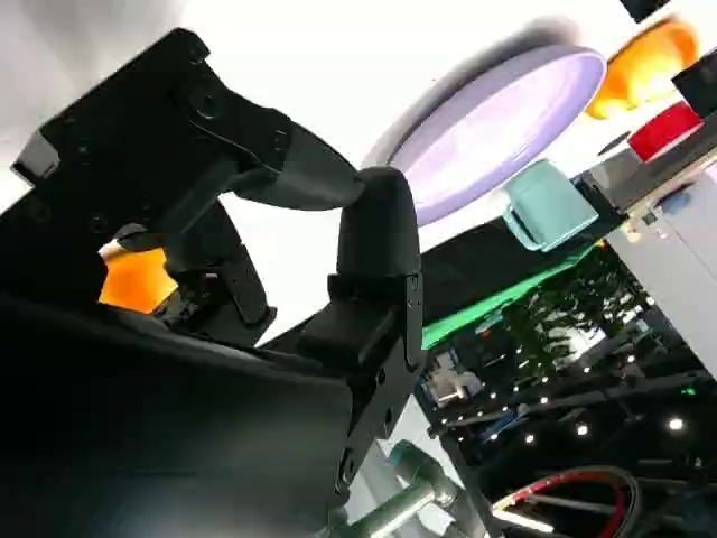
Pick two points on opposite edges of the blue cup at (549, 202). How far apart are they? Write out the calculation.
Actual size ≈ 9.4 cm
Endpoints: (512, 233), (573, 184)
Size in pixels = √((573 - 512)² + (233 - 184)²) = 78 px
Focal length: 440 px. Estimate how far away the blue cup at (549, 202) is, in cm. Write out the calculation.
Distance from the camera = focal length · actual size / size in pixels = 440 · 9.4 / 78 = 53.0 cm
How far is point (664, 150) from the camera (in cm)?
70.9
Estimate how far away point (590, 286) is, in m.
4.00
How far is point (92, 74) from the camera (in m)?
0.15
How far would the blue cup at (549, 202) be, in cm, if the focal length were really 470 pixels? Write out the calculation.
Distance from the camera = focal length · actual size / size in pixels = 470 · 9.4 / 78 = 56.6 cm
